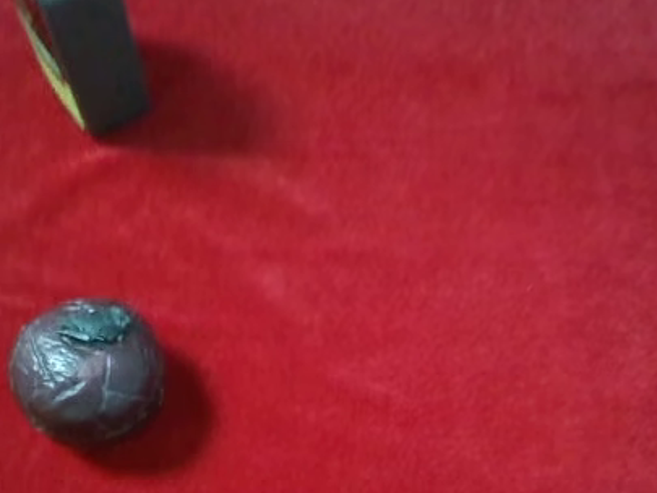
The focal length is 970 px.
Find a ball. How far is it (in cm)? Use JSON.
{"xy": [85, 373], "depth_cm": 36.2}
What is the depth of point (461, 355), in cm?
42.0
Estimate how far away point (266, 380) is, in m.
0.42
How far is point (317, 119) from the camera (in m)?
0.47
